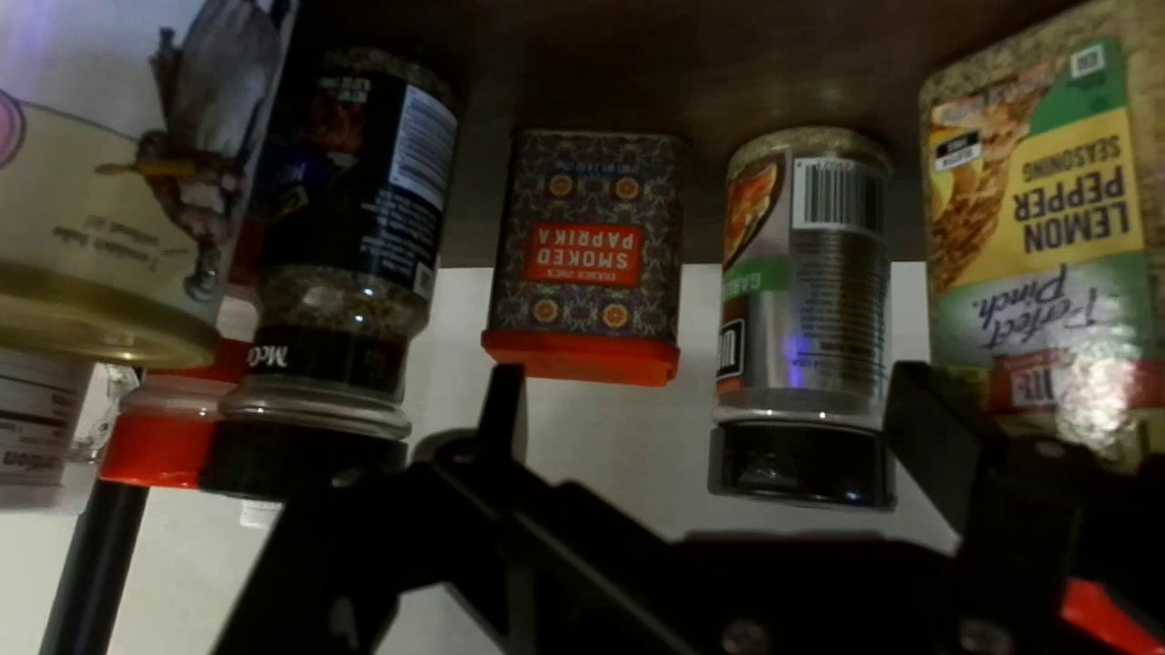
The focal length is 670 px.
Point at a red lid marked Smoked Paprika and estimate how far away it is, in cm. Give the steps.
Pixel: (586, 246)
Edges: (498, 248), (682, 263)
Apparent size = √((682 - 498)² + (263 - 248)²) = 185 px
True size ≈ 6.2 cm
Distance = focal length · true size / apparent size = 670 · 6.2 / 185 = 22.5 cm
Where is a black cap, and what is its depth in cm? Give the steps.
Pixel: (801, 466)
Edges: (710, 456), (892, 470)
Apparent size = √((892 - 710)² + (470 - 456)²) = 183 px
True size ≈ 5.4 cm
Distance = focal length · true size / apparent size = 670 · 5.4 / 183 = 19.8 cm
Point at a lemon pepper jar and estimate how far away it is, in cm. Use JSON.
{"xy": [1038, 201], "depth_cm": 15.6}
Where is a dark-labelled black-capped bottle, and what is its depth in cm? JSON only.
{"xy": [351, 201], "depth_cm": 18.7}
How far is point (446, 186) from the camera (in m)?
0.212
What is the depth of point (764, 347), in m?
0.206
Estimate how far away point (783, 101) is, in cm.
20.8
